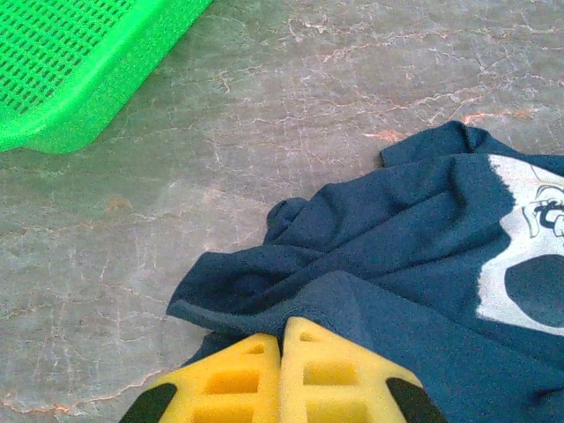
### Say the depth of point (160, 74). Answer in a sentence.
The camera is separated from point (160, 74) by 30.3 centimeters.

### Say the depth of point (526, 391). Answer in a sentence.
The camera is separated from point (526, 391) by 25.5 centimeters.

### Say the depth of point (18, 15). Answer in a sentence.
The camera is separated from point (18, 15) by 29.6 centimeters.

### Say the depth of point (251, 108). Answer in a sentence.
The camera is separated from point (251, 108) by 30.4 centimeters.

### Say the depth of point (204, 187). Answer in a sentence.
The camera is separated from point (204, 187) by 28.3 centimeters.

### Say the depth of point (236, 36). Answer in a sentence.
The camera is separated from point (236, 36) by 31.9 centimeters.

